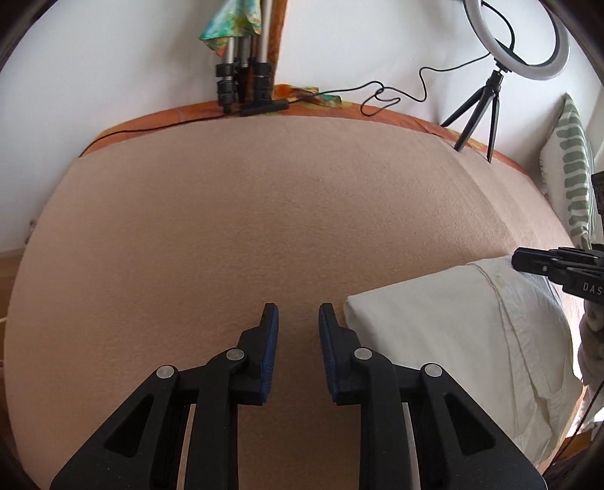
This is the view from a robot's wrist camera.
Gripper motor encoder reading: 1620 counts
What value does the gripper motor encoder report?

The gripper motor encoder reports 1620 counts.

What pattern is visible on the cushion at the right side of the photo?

The cushion has rows of green-grey marks on a pale background.

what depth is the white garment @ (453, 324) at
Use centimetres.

About 11.4 cm

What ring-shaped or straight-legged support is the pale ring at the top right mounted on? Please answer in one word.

Tripod

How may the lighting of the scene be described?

Soft and fairly even

